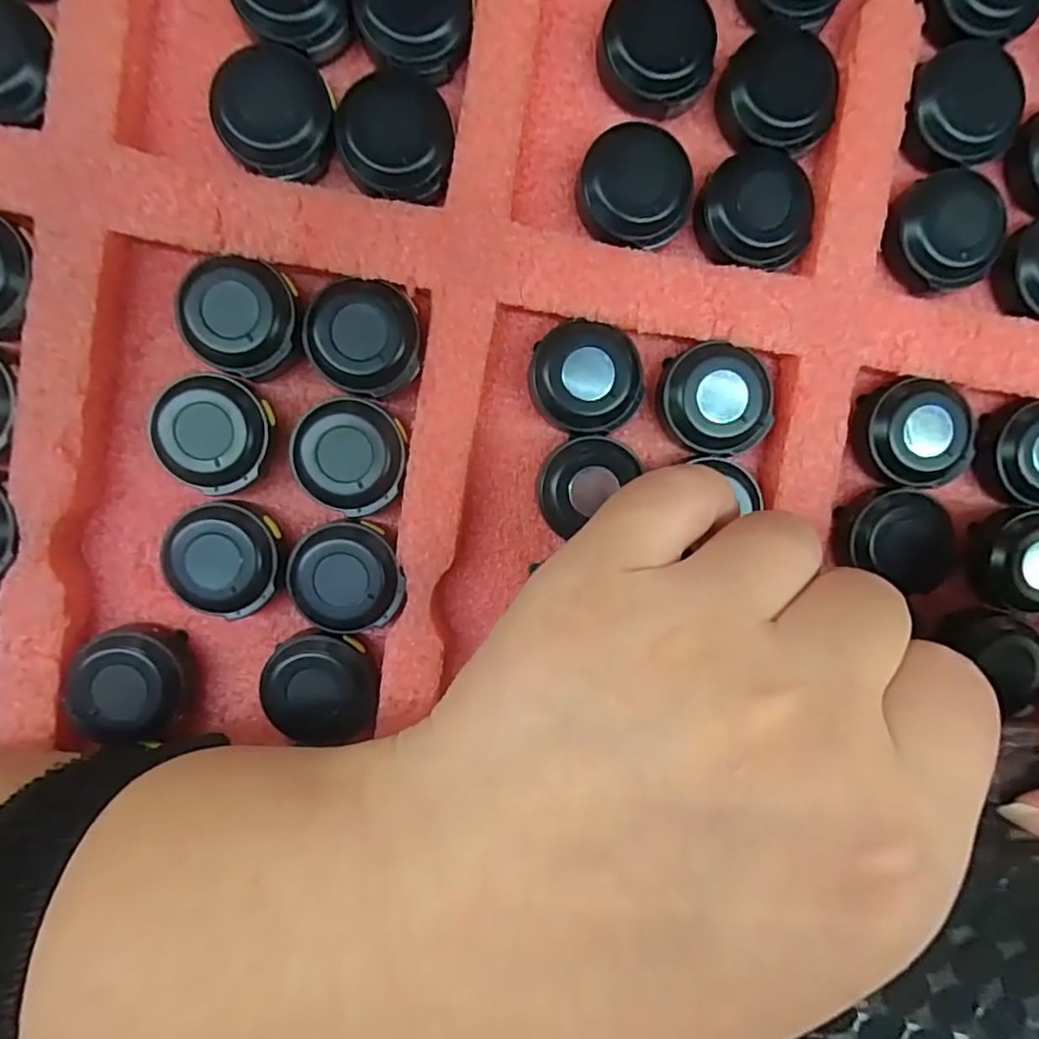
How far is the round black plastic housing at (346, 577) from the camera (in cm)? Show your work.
Opposite edges: (286, 577), (405, 577)
Physical size ≈ 3.2 cm
Apparent size = 405 − 286 = 119 px
Focal length ≈ 630 px
Depth = focal length × physical size ÷ apparent size = 630 × 3.2 ÷ 119 = 16.9 cm
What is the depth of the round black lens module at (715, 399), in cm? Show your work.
Opposite edges: (656, 399), (773, 399)
Physical size ≈ 3.2 cm
Apparent size = 773 − 656 = 117 px
Depth = focal length × physical size ÷ apparent size = 630 × 3.2 ÷ 117 = 17.2 cm
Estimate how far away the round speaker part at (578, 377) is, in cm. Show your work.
Opposite edges: (528, 377), (642, 377)
Physical size ≈ 3.1 cm
Apparent size = 642 − 528 = 114 px
Depth = focal length × physical size ÷ apparent size = 630 × 3.1 ÷ 114 = 17.1 cm
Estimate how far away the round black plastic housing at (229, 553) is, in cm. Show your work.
Opposite edges: (160, 560), (285, 560)
Physical size ≈ 3.3 cm
Apparent size = 285 − 160 = 125 px
Depth = focal length × physical size ÷ apparent size = 630 × 3.3 ÷ 125 = 16.6 cm
